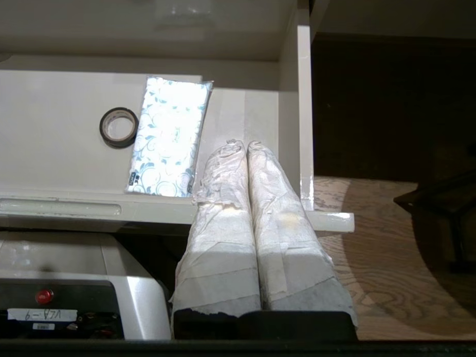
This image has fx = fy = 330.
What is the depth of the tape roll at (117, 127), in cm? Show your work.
Real size: about 6.9 cm
Opposite edges: (113, 147), (123, 107)
Size in pixels = sqrt((123 - 113)^2 + (147 - 107)^2) = 41 px
Distance from the camera = focal length * real size / size in pixels = 330 * 6.9 / 41 = 55.5 cm
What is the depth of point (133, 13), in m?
0.469
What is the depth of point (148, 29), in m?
0.507
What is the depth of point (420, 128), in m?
0.951
